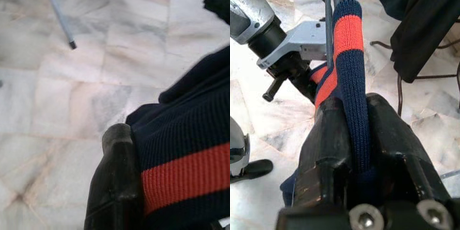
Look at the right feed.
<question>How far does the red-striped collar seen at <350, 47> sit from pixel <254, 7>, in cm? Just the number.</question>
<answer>20.9</answer>
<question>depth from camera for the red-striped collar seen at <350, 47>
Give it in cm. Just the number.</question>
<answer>7.0</answer>
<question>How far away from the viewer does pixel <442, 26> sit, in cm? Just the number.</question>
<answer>54.3</answer>
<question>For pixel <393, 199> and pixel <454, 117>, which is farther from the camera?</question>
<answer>pixel <454, 117></answer>
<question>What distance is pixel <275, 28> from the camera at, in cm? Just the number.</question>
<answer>23.9</answer>
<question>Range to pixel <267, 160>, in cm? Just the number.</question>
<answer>81.4</answer>
